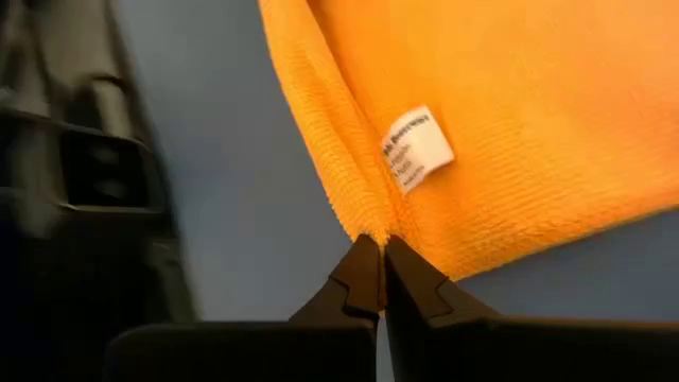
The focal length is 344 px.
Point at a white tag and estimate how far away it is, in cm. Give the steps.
Pixel: (417, 148)
Endpoints: (388, 163), (442, 132)
Apparent size = sqrt((442 - 388)^2 + (163 - 132)^2) = 62 px
Real size ≈ 2.2 cm
Distance from the camera = focal length * real size / apparent size = 344 * 2.2 / 62 = 12.2 cm
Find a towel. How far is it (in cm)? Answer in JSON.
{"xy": [499, 117], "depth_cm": 11.8}
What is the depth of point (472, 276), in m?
0.12
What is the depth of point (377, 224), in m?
0.11
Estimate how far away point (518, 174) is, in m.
0.11
